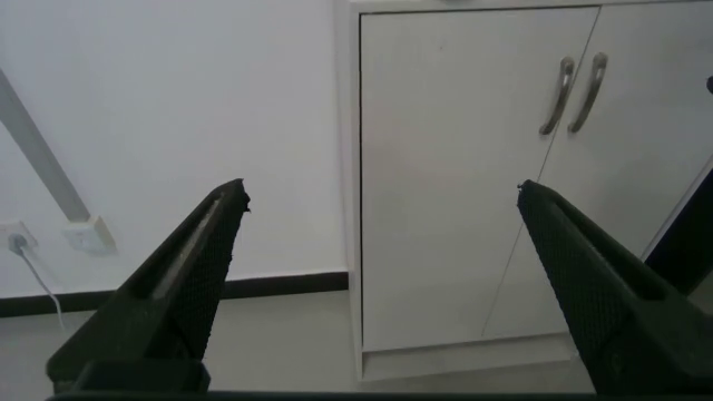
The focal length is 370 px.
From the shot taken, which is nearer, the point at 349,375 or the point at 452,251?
the point at 452,251

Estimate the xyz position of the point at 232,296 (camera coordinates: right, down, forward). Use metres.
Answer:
(-0.353, 0.268, 1.063)

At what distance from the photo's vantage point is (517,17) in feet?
1.335

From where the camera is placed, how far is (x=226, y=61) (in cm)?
69.6

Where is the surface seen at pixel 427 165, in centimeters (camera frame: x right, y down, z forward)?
(10.6, -5.7, 51.4)

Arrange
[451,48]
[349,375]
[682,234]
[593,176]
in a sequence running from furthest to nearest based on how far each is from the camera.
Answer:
[349,375] → [682,234] → [593,176] → [451,48]

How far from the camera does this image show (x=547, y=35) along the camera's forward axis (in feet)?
1.390

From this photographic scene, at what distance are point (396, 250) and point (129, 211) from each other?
25.94 inches

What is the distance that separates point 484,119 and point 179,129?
60.9 centimetres

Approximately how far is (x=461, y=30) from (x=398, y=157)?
0.565 ft

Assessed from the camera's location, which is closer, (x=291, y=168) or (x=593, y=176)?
(x=593, y=176)

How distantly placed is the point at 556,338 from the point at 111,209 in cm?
121.1

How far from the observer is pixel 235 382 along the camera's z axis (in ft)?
3.003

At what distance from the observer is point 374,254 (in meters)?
0.617

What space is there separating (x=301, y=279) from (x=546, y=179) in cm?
71.6

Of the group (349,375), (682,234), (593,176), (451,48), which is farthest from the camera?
(349,375)

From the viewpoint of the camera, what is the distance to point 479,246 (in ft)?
2.089

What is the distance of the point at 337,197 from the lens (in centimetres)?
89.2

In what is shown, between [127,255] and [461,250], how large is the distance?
0.841m

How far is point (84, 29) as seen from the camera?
640 millimetres

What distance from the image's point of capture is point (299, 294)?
3.549ft

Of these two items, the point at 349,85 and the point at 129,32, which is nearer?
the point at 349,85

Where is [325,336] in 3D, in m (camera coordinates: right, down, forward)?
(-0.074, 0.363, 1.000)
